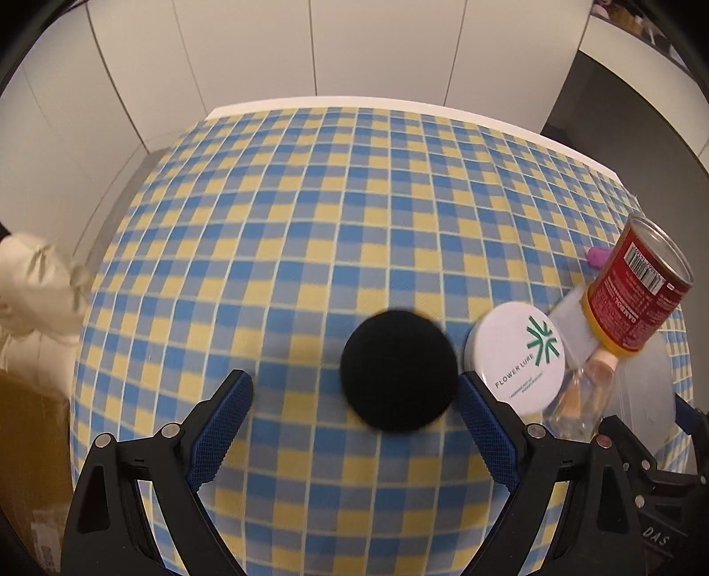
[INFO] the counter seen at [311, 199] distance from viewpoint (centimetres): 16.3
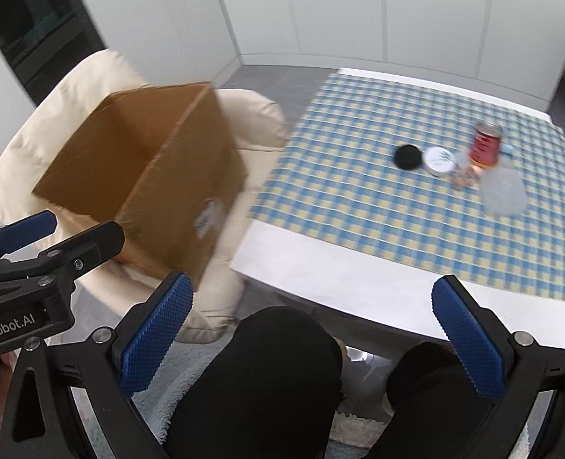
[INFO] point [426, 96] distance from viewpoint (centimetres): 52.5
